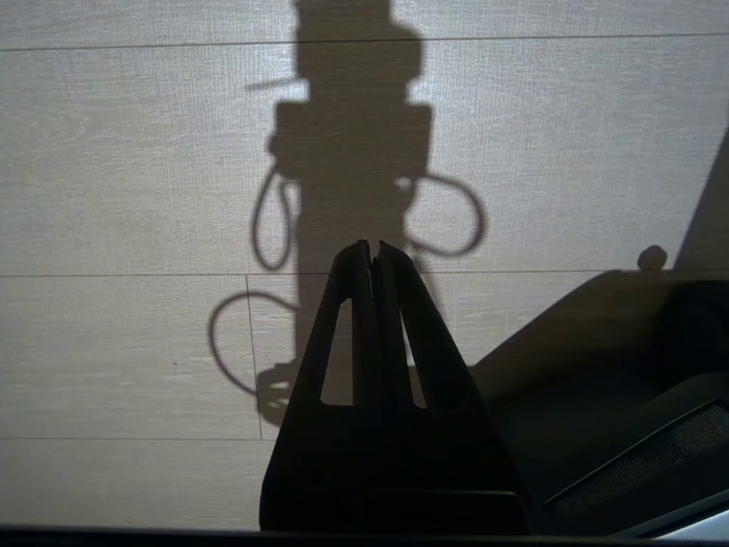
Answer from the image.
From the viewpoint of this photo, the spot at pixel column 246, row 131 is 40.6 centimetres away.
The distance between the camera and the spot at pixel column 676, row 162 comes out to 43.6 centimetres.
The segment joining the spot at pixel column 571, row 343 and the spot at pixel column 427, row 144 has a length of 24.3 centimetres.
The depth gap between the spot at pixel column 181, row 208 and the farther spot at pixel column 571, row 343 is 7.0 centimetres.
The spot at pixel column 427, row 144 lies at roughly 41.9 centimetres from the camera.
The spot at pixel column 45, row 219 appears at a camera distance of 42.5 centimetres.
